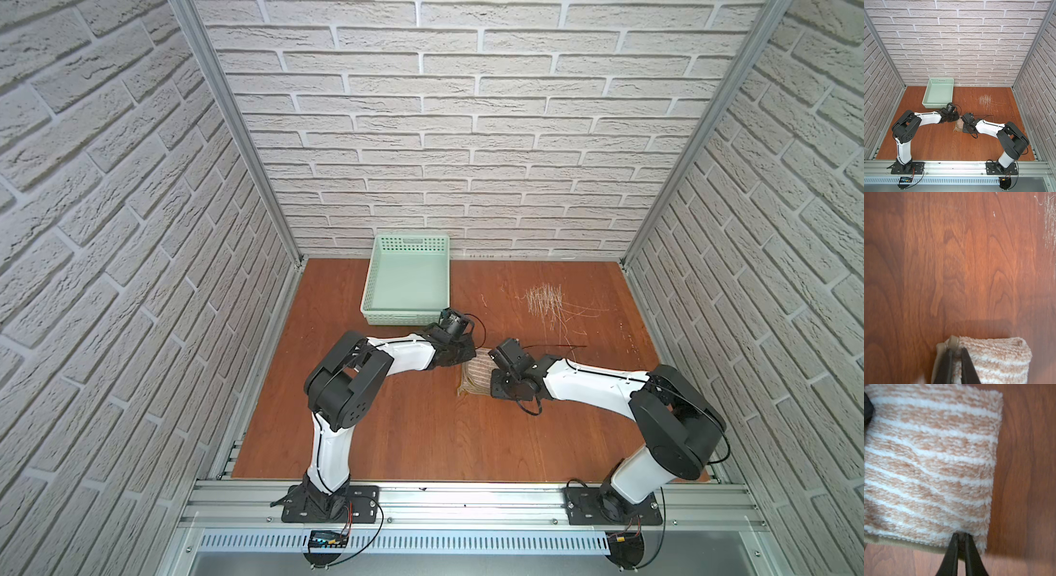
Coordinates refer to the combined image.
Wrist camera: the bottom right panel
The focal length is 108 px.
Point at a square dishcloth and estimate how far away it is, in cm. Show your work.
Pixel: (929, 464)
Edges: (864, 456), (994, 471)
Span in the image = √((994 − 864)² + (471 − 456)²) = 131 px
True span ≈ 11.0 cm
Distance = focal length × true span ÷ span in the image = 108 × 11.0 ÷ 131 = 9.1 cm
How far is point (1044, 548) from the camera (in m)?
0.090
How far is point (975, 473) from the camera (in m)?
0.085
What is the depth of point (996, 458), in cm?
8.8
